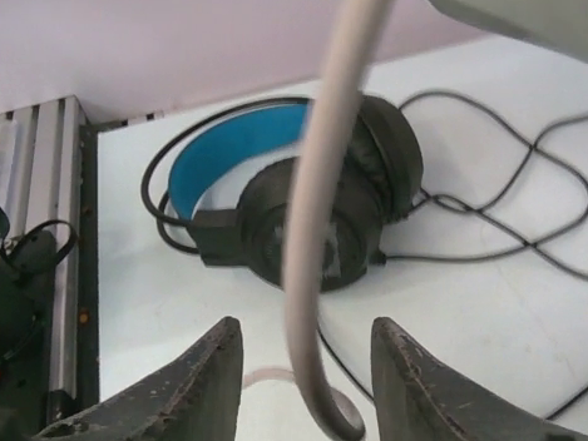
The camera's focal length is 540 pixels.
In the camera image, which side of the black-and-blue headphones, left or right, is the one nearer the gripper?
[A] right
[B] left
A
Trimming the image upward from its lower edge, which of the blue headband or the black-and-blue headphones is the first to be trimmed off?
[A] the blue headband
[B] the black-and-blue headphones
B
Would a sideways shift to the camera's right take the gripper toward or away from the black-and-blue headphones?
[A] away from
[B] toward
A
